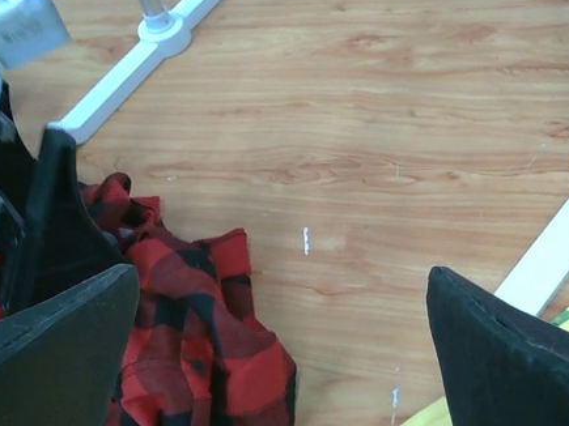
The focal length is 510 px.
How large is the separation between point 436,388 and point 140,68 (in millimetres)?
460

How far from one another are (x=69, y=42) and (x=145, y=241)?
0.467 metres

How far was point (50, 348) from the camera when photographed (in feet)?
0.332

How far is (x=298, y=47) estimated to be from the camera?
571mm

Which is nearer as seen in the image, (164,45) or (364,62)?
(364,62)

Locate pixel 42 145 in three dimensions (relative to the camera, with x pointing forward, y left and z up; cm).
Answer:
(25.3, 11.9, 3.3)

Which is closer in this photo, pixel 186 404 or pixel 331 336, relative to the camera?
pixel 186 404

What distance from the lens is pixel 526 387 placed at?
0.084 metres

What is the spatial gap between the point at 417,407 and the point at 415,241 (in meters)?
0.128

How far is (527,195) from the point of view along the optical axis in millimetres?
403

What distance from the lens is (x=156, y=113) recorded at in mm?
555

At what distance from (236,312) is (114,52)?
41.9 cm

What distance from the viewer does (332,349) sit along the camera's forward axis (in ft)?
1.194

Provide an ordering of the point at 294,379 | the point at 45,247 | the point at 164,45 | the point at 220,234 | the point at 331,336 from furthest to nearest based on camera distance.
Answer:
1. the point at 164,45
2. the point at 220,234
3. the point at 331,336
4. the point at 294,379
5. the point at 45,247

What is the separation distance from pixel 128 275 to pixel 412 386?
25.1 cm

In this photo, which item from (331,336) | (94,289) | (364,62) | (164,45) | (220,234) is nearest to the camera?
(94,289)

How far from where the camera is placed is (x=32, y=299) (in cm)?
27.9

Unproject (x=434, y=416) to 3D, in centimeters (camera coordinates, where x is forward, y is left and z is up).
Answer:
(32.0, -9.6, -13.0)

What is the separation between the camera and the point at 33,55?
0.856 ft

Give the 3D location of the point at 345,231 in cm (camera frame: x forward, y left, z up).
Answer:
(41.9, -5.1, -1.6)

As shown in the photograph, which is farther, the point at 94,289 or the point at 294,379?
the point at 294,379

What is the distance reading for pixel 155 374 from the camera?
11.06 inches

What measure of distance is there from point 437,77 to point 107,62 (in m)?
0.395
